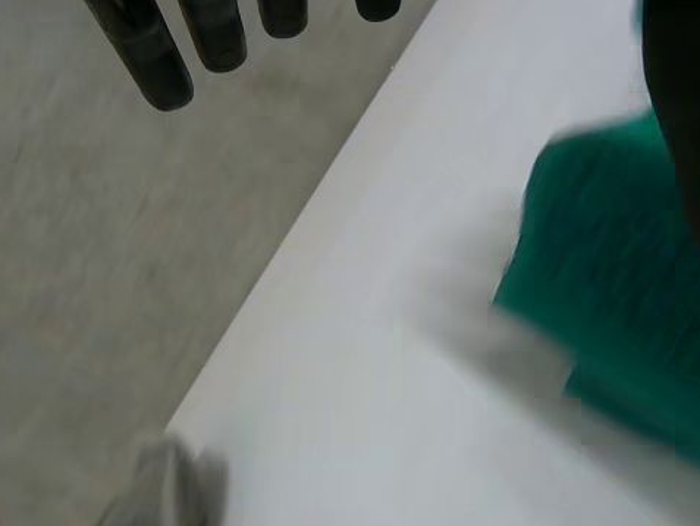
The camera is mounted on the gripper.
(1) What is the depth value of the spot at pixel (184, 290)?
A: 936 millimeters
B: 428 millimeters
C: 1385 millimeters
D: 633 millimeters
Solution: D
(2) Depth estimate for the spot at pixel (389, 350), please.
A: 189 millimeters
B: 308 millimeters
C: 116 millimeters
Solution: B
(3) depth of the spot at pixel (389, 322)
A: 324 millimeters
B: 488 millimeters
Solution: A
(4) dist the spot at pixel (184, 290) to the spot at pixel (219, 332)?
A: 61 millimeters
B: 178 millimeters
C: 104 millimeters
D: 303 millimeters
Solution: A
